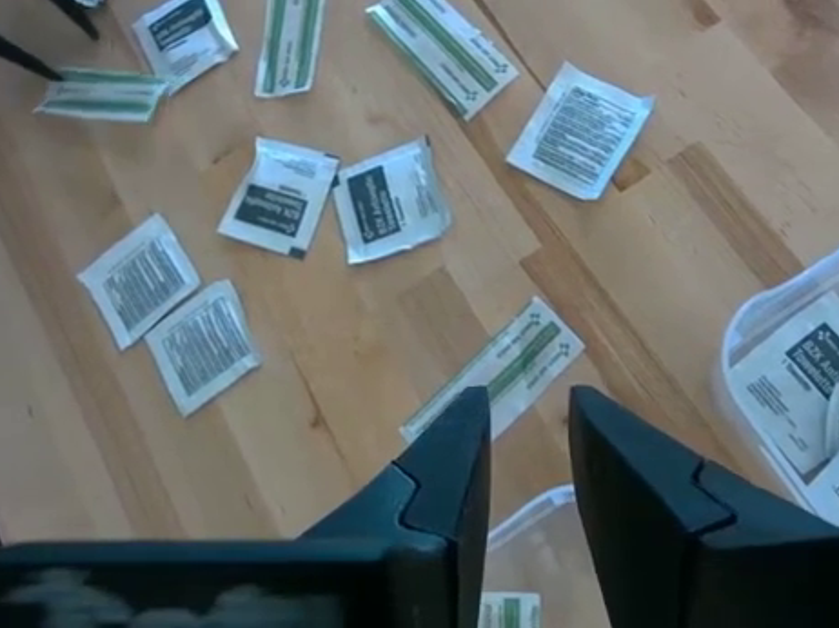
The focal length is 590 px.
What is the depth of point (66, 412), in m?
0.310
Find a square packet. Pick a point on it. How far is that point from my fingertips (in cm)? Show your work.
Where the fingertips would meet: at (542, 417), depth ≈ 10.9 cm
Square packet: at (273, 215), depth ≈ 30.4 cm
Ahead = object depth − fingertip depth = 30.4 − 10.9 = 19.5 cm
Right of the fingertips ≈ -12.0 cm
Down from the fingertips ≈ -7.1 cm
Straight-line distance = √(ahead² + right² + down²) = √(19.5² + (-12.0)² + (-7.1)²) = 24.0 cm
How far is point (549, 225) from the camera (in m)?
0.277
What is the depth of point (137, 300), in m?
0.312
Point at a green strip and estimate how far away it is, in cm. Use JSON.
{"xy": [485, 82], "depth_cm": 29.5}
